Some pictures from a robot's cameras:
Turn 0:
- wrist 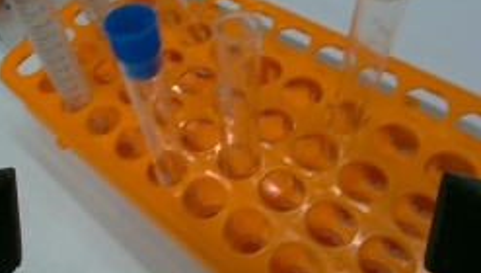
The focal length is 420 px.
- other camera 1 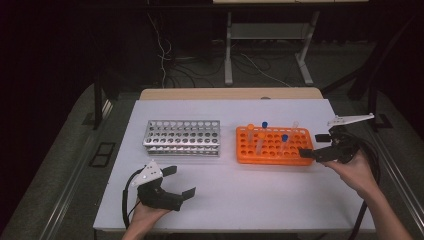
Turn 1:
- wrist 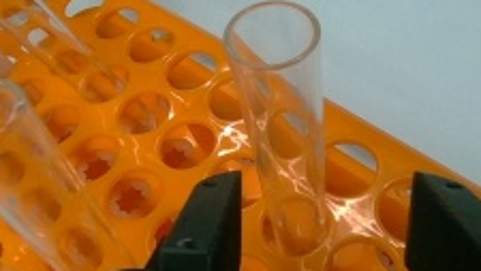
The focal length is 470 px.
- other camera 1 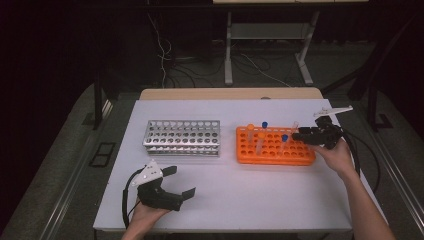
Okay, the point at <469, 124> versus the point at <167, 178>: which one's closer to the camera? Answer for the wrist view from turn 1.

The point at <167, 178>

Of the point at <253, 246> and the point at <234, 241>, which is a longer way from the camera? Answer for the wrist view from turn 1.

The point at <253, 246>

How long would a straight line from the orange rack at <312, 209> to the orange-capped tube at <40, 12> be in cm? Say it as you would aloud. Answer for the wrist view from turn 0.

Thirteen centimetres

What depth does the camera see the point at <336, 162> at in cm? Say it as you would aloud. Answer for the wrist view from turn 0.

Eighteen centimetres

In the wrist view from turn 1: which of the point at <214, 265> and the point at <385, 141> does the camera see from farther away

The point at <385, 141>

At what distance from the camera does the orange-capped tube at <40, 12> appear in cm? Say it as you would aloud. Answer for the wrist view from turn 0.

Sixteen centimetres

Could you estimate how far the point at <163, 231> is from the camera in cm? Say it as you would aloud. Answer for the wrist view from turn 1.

Thirteen centimetres

